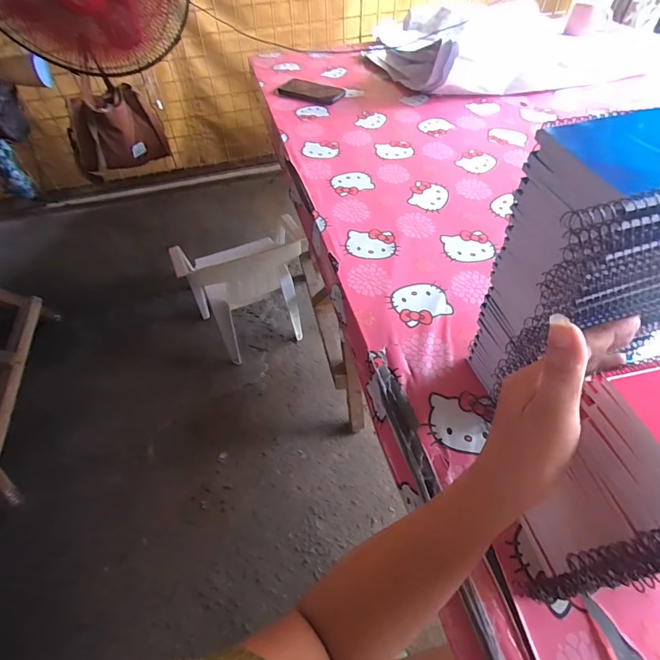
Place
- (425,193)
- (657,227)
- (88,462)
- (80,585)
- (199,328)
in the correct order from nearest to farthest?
(657,227), (425,193), (80,585), (88,462), (199,328)

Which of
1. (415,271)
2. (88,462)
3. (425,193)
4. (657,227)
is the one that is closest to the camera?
(657,227)

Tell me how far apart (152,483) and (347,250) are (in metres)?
1.108

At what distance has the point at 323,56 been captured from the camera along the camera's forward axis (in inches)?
45.53

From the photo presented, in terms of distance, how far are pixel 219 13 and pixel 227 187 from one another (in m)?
0.526

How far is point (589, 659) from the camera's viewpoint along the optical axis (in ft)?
0.997

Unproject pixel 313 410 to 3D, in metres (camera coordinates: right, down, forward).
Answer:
(-0.059, 0.294, 1.419)

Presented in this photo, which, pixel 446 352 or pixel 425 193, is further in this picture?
pixel 425 193

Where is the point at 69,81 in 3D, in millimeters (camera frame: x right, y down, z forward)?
(-762, -725, 1131)

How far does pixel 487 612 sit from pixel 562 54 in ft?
4.328

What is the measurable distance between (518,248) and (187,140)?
1.489 m

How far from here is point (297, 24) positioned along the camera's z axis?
1.207 meters

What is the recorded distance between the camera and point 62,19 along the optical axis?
1001 mm

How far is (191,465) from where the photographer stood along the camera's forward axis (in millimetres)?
1280

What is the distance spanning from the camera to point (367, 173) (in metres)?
0.750

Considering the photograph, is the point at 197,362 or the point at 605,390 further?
the point at 197,362

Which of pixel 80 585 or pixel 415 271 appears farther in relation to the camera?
pixel 80 585

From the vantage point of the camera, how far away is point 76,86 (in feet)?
3.788

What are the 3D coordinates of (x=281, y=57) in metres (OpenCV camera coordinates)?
(-0.144, -0.816, 1.160)

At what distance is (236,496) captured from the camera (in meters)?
1.200

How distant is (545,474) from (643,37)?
2101mm

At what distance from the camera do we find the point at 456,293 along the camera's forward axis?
21.60 inches

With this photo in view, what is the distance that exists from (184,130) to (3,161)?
56.1 centimetres
